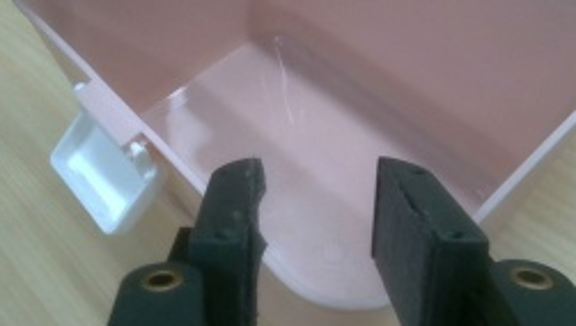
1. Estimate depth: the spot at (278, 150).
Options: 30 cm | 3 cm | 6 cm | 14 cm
30 cm
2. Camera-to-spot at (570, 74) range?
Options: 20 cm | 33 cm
20 cm
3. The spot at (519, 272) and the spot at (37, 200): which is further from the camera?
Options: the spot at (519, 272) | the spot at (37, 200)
the spot at (37, 200)
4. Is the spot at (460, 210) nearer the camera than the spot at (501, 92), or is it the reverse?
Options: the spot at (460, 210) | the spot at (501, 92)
the spot at (460, 210)
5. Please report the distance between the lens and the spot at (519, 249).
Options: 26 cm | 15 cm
26 cm
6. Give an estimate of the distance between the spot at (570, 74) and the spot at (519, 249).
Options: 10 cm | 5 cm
10 cm
